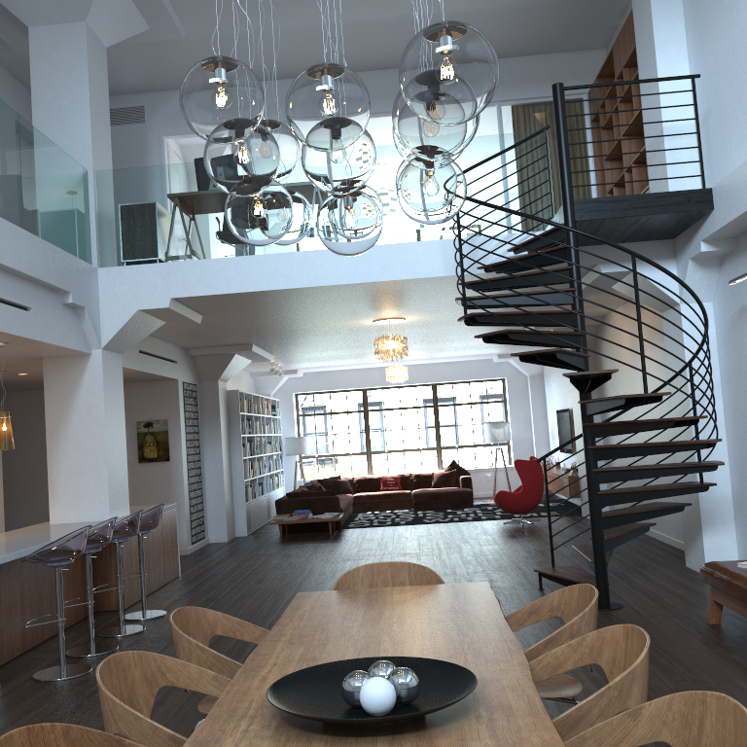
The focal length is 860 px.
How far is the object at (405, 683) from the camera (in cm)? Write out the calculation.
Edge pixels: (403, 666), (403, 705)
Actual size ≈ 10.8 cm
Apparent size = 705 − 666 = 39 px
Depth = focal length × actual size ÷ apparent size = 860 × 10.8 ÷ 39 = 238.2 cm
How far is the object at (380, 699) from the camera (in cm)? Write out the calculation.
Edge pixels: (377, 677), (377, 716)
Actual size ≈ 10.8 cm
Apparent size = 716 − 677 = 39 px
Depth = focal length × actual size ÷ apparent size = 860 × 10.8 ÷ 39 = 238.2 cm
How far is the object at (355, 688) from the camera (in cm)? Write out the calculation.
Edge pixels: (360, 669), (350, 705)
Actual size ≈ 10.6 cm
Apparent size = √((360 − 350)² + (705 − 669)²) = 37 px
Depth = focal length × actual size ÷ apparent size = 860 × 10.6 ÷ 37 = 246.4 cm
